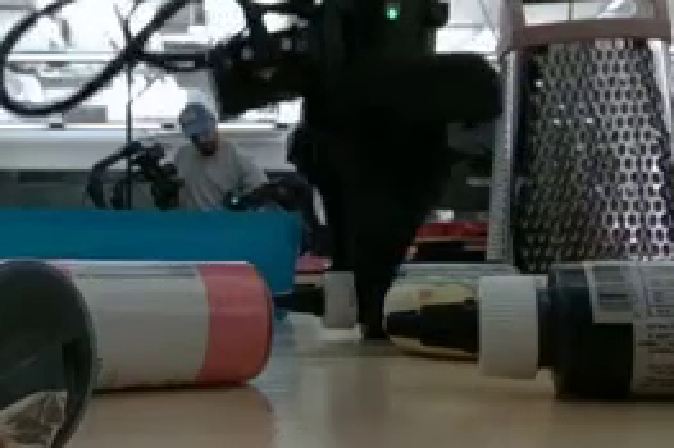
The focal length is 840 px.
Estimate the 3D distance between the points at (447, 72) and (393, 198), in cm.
7.2
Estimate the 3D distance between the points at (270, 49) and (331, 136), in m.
0.050
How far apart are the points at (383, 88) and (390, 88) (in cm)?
0.3
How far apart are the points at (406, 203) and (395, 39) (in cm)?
7.8
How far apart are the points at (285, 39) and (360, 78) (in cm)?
7.9
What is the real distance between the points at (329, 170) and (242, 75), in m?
0.083
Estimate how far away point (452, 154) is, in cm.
35.7
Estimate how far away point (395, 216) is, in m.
0.374
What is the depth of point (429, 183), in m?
0.370
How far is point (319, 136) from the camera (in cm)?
44.9
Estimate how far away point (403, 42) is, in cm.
39.3
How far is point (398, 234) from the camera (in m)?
0.375
